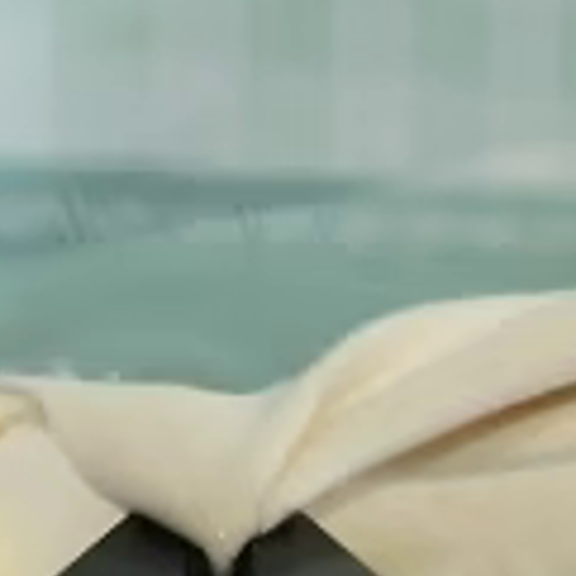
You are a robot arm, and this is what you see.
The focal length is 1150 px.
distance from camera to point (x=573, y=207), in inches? Around 20.8 inches.
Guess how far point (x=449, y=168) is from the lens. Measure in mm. Maybe 498 millimeters.
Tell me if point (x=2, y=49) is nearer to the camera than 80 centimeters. Yes
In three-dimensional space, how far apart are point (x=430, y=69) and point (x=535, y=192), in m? approx 0.075 meters
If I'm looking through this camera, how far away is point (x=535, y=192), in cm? About 51.9 centimeters.
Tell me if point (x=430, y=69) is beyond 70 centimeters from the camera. No
